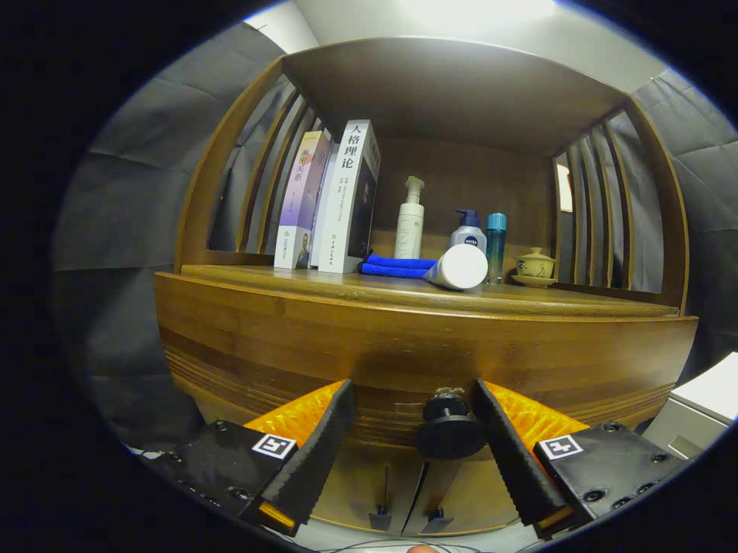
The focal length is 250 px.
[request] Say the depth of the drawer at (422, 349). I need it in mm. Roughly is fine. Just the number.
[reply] 139
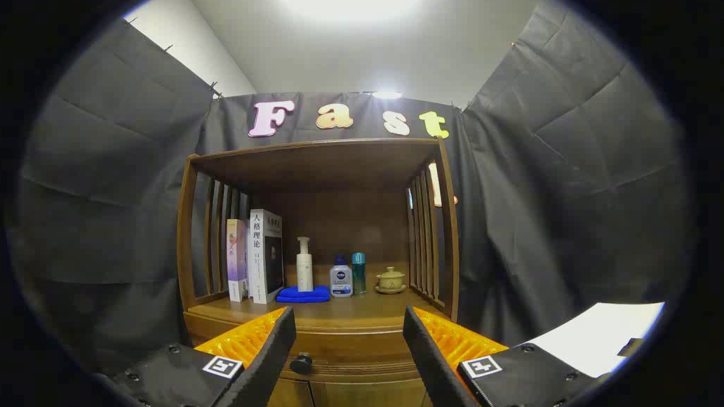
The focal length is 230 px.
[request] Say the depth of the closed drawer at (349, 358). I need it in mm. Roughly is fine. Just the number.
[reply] 337
